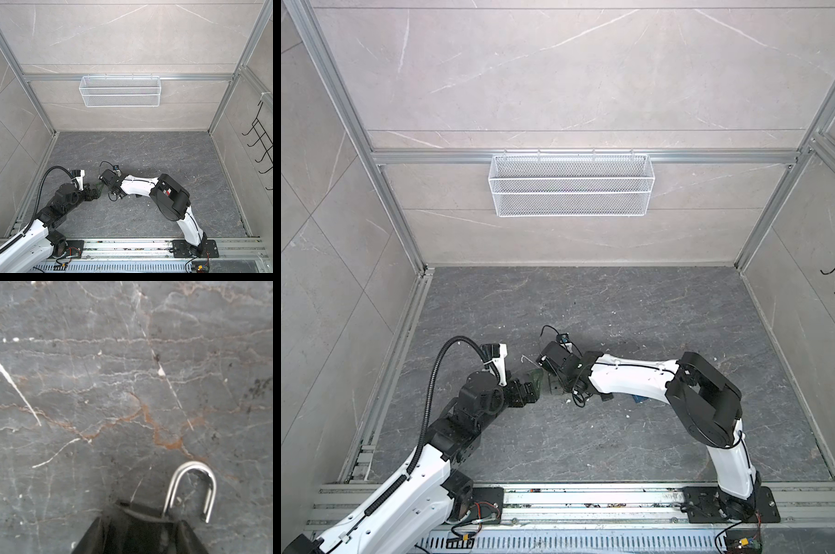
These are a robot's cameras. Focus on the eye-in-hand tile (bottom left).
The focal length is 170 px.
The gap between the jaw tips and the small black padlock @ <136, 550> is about 0.5 in.
